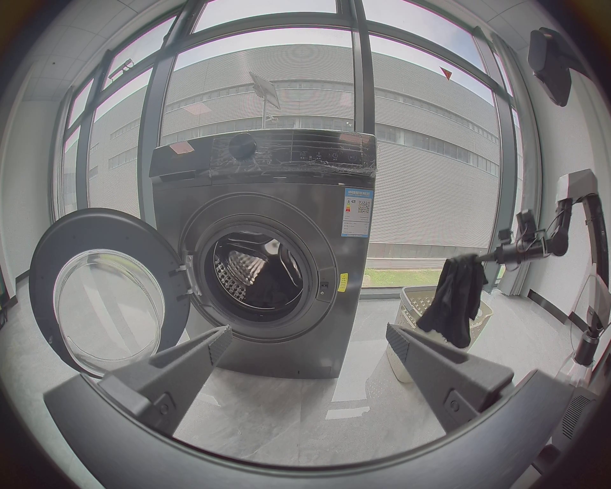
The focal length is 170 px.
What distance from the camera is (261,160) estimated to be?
1.071ft

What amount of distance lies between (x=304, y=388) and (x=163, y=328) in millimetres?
547

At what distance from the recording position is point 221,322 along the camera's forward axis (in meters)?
0.479

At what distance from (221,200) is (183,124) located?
110.9cm

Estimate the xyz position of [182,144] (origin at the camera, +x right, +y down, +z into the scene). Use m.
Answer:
(-0.313, -0.255, 0.320)

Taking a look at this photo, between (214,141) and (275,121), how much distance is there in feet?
2.377

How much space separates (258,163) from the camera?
0.327 meters

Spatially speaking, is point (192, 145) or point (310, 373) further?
point (310, 373)

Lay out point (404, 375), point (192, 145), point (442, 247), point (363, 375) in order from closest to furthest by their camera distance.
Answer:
1. point (192, 145)
2. point (404, 375)
3. point (363, 375)
4. point (442, 247)

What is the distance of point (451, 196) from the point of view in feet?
3.045

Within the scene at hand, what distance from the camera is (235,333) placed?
19.22 inches

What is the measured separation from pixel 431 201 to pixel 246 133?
118.0cm

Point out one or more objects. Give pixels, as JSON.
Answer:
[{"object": "door", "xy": [106, 299]}, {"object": "drum", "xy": [245, 268]}]

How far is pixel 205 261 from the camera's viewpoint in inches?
16.38

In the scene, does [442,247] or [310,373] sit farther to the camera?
[442,247]

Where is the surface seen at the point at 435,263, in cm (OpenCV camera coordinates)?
(103.3, 15.2, 109.8)

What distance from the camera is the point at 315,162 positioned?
32.6 centimetres

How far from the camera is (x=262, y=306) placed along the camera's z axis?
0.542m
